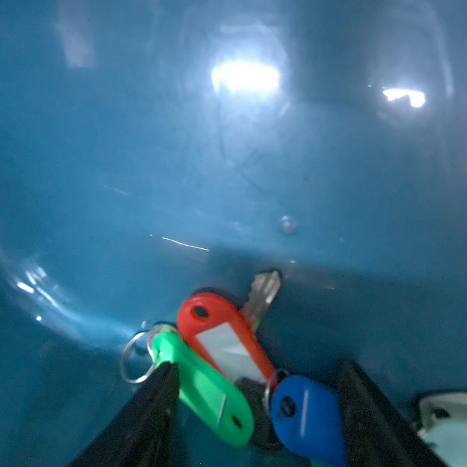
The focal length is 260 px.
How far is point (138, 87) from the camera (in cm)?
6.8
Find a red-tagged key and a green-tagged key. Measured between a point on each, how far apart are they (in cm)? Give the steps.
Red-tagged key: pixel (213, 328), depth ≈ 9.4 cm
Green-tagged key: pixel (210, 396), depth ≈ 9.6 cm
Difference across the image ≈ 2.4 cm
Depth difference = 9.6 - 9.4 = 0.2 cm
Straight-line distance = √(difference across the image² + depth difference²) = √(2.4² + 0.2²) = 2.4 cm
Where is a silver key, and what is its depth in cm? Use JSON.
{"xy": [265, 286], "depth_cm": 8.8}
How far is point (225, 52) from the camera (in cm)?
6.2
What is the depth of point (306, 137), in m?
0.068
